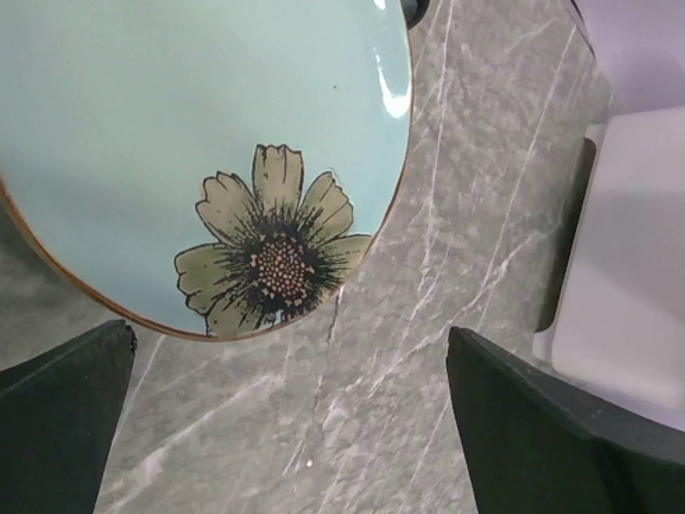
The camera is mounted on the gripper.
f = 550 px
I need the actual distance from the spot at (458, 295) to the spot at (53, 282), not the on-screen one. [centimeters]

34.0 cm

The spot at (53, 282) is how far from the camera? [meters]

0.217 m

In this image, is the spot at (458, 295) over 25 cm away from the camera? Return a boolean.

true

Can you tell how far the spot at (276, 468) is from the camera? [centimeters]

33.2 cm

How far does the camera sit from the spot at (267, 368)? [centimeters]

31.5 cm

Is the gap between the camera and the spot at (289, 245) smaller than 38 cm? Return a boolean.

true

